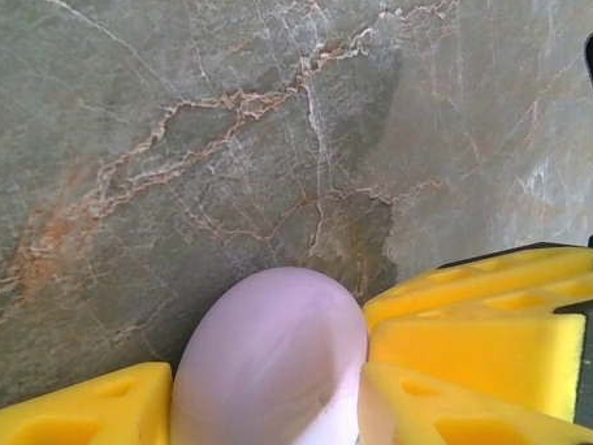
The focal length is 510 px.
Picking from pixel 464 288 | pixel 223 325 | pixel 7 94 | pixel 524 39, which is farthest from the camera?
pixel 524 39

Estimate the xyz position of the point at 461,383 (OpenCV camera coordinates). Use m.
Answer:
(0.030, 0.029, 0.097)

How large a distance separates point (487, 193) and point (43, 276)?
159 mm

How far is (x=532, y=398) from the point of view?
90mm

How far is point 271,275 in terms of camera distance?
0.332ft

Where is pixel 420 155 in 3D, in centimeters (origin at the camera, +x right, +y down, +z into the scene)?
(3.6, -2.0, 15.2)

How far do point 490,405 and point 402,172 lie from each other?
8.1 centimetres

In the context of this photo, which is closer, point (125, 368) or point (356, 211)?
point (125, 368)

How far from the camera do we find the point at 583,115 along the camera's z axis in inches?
10.33

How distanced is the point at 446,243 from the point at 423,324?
3.06 inches

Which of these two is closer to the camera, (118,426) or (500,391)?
(118,426)

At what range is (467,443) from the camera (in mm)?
73

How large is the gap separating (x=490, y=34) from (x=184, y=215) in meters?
0.132

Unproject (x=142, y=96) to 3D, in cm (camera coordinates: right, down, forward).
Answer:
(-2.6, -2.1, 8.2)

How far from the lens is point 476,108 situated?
0.174m

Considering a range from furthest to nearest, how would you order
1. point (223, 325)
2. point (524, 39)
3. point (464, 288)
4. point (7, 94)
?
point (524, 39) → point (464, 288) → point (223, 325) → point (7, 94)

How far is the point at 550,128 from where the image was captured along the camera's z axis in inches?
9.05

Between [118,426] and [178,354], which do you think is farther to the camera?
[178,354]

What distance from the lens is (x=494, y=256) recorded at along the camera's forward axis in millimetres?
147

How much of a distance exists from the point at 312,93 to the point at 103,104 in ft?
0.165

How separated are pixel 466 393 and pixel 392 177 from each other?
73 mm

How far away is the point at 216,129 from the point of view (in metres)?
0.095

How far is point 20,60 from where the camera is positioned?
0.067 m
